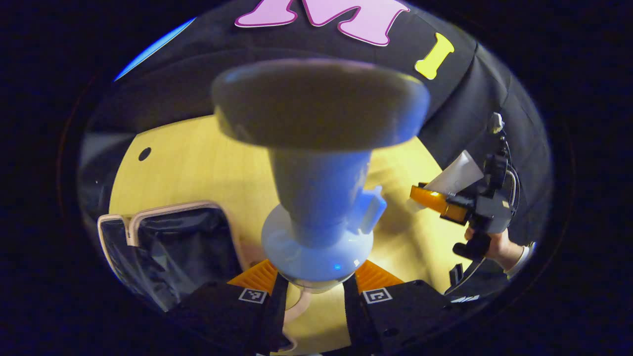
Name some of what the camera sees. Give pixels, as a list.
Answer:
- open pink suitcase (163, 242)
- pump bottle (319, 197)

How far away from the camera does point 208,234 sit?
20.0 cm
